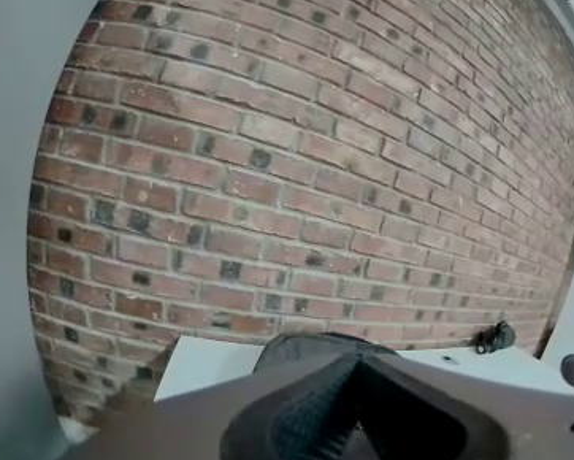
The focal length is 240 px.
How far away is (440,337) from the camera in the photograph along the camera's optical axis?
2.143ft

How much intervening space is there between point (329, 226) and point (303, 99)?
0.281 meters

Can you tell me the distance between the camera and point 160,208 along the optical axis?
1.558ft

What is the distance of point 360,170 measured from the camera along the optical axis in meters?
0.519

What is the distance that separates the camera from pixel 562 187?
2.217 ft

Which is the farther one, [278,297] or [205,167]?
[278,297]

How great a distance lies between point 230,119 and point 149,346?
0.520 meters

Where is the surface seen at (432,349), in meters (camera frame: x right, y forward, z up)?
(0.460, 0.640, -0.406)

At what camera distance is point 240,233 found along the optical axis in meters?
0.506

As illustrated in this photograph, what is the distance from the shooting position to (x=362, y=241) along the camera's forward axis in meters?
0.549

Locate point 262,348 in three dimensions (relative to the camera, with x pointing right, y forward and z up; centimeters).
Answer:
(-6.7, 54.4, -27.6)

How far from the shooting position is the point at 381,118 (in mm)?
504

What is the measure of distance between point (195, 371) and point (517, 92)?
1.283 m

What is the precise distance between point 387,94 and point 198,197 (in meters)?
0.482

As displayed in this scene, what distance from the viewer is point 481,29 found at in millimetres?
489

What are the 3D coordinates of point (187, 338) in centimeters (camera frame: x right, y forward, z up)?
(-22.9, 51.5, -23.6)

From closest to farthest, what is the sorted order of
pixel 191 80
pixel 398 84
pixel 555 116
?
pixel 191 80, pixel 398 84, pixel 555 116

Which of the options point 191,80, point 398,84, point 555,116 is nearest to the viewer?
point 191,80

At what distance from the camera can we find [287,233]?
519 mm

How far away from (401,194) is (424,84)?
30.7 centimetres

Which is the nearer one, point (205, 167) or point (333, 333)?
point (205, 167)

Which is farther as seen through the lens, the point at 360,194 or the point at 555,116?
the point at 555,116

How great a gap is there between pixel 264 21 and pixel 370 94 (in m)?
0.287
